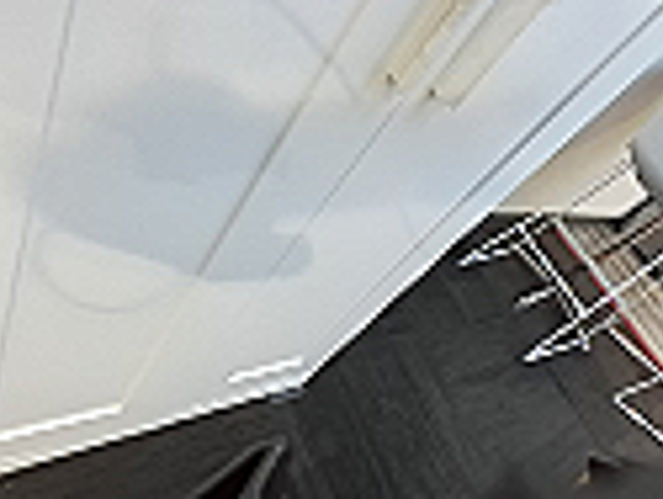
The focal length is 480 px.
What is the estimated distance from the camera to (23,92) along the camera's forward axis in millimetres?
318

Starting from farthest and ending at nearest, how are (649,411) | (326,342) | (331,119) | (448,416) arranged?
1. (649,411)
2. (448,416)
3. (326,342)
4. (331,119)

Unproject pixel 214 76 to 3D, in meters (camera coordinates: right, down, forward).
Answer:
(-0.088, -0.131, 0.369)

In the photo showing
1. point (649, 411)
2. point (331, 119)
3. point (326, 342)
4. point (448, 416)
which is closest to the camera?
point (331, 119)

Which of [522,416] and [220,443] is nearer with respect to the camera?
[220,443]

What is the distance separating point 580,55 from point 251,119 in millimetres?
405

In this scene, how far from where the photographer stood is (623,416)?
6.881ft

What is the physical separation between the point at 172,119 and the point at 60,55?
9.0 centimetres

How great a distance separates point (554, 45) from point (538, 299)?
2.022 m

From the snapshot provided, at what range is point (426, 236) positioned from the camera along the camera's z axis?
81.2 centimetres

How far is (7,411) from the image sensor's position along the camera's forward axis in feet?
2.197

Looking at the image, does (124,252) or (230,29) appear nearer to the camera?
(230,29)

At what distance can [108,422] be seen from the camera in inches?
34.98

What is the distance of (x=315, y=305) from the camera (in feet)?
2.811

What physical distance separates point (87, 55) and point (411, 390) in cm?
139.6

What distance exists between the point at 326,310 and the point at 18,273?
0.536m

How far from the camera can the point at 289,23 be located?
35.7 cm

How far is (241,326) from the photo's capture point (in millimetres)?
788

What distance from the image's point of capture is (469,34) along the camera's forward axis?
0.406m

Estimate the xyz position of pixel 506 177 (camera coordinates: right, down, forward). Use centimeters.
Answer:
(28.0, -11.4, 75.2)

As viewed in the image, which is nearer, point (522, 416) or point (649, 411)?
point (522, 416)

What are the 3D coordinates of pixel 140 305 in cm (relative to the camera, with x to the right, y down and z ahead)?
(-23.6, 6.9, 59.6)

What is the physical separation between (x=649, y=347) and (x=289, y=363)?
2379 mm
